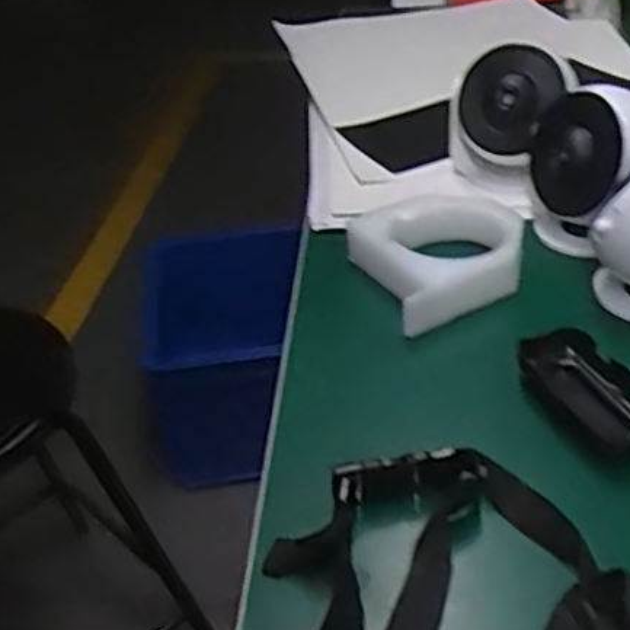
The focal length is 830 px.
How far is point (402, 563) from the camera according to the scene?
1.471 ft

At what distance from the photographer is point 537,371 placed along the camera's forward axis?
0.564 meters

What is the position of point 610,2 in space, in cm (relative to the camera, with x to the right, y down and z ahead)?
(41.1, -43.5, 115.3)

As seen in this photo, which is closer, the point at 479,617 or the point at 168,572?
the point at 479,617

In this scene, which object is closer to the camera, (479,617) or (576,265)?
(479,617)

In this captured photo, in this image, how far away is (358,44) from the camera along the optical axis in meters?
1.249

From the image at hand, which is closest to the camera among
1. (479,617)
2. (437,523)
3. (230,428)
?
(479,617)

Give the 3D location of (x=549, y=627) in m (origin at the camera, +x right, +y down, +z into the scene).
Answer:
(0.114, 0.153, 0.404)

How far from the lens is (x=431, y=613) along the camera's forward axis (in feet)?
1.393

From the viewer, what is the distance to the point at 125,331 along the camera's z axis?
1.652m

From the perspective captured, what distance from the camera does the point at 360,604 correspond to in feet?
1.402

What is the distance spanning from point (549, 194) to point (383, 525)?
328mm

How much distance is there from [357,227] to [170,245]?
1.068 metres

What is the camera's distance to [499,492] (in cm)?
48.6

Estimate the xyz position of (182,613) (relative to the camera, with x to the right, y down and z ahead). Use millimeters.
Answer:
(-183, 412, 1152)

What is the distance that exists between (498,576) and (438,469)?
7.9 centimetres

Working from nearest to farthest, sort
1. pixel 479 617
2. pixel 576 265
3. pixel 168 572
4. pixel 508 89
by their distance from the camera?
pixel 479 617 → pixel 576 265 → pixel 508 89 → pixel 168 572

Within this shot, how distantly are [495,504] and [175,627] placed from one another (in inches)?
31.15

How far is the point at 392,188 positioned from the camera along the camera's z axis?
0.818 m

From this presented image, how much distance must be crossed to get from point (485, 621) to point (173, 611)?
32.39 inches

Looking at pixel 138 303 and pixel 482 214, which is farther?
pixel 138 303

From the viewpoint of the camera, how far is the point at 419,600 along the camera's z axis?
430 millimetres

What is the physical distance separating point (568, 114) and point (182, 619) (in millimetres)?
849
